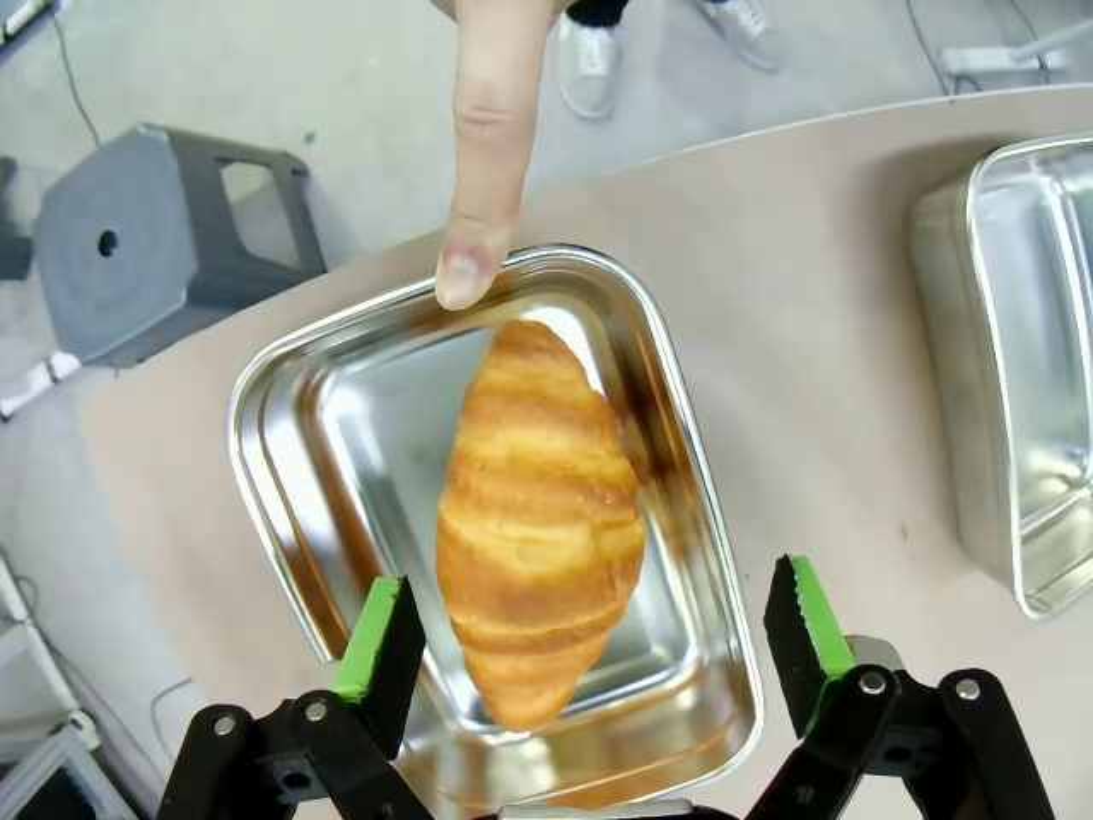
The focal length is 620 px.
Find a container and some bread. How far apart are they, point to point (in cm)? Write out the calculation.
Container: at (701, 511), depth ≈ 17.2 cm
Bread: at (533, 523), depth ≈ 17.7 cm
Difference in the image plane ≈ 4.8 cm
Depth difference = 17.7 - 17.2 = 0.5 cm
Straight-line distance = sqrt(difference in the image plane^2 + depth difference^2) = sqrt(4.8^2 + 0.5^2) = 4.8 cm
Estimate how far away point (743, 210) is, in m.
0.208
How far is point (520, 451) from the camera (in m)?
0.180
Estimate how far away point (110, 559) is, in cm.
112.5
